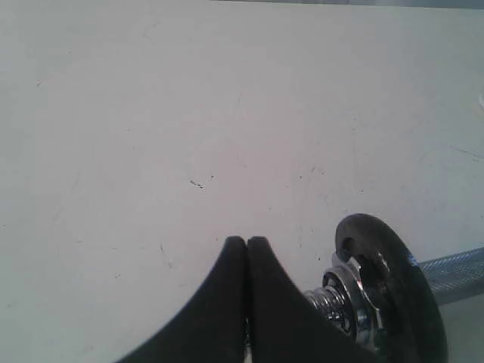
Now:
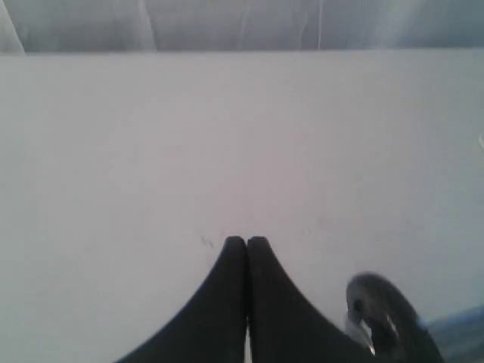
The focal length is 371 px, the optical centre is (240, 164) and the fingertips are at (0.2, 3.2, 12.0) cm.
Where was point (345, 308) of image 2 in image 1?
[334, 248]
